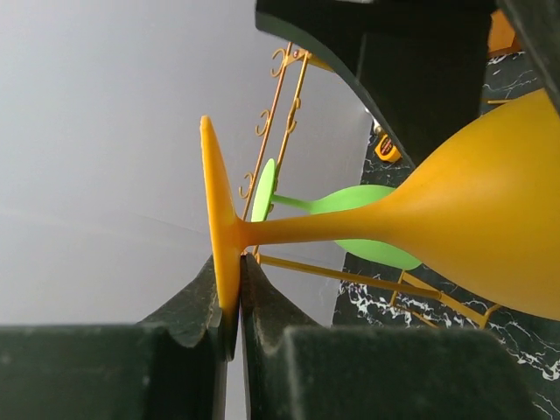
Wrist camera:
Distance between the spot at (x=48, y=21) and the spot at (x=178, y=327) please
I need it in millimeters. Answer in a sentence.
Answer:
The spot at (x=48, y=21) and the spot at (x=178, y=327) are 746 millimeters apart.
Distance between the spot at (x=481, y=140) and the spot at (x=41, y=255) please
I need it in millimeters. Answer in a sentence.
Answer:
The spot at (x=481, y=140) and the spot at (x=41, y=255) are 690 millimeters apart.
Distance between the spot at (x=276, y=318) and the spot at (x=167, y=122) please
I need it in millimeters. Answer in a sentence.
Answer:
The spot at (x=276, y=318) and the spot at (x=167, y=122) are 675 millimeters apart.
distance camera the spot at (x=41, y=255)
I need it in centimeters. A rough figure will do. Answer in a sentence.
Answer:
The distance between the lens and the spot at (x=41, y=255) is 61 centimeters.
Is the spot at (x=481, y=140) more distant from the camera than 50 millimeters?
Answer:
yes
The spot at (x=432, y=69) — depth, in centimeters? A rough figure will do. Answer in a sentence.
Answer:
Relative to the camera, the spot at (x=432, y=69) sits at a depth of 16 centimeters.
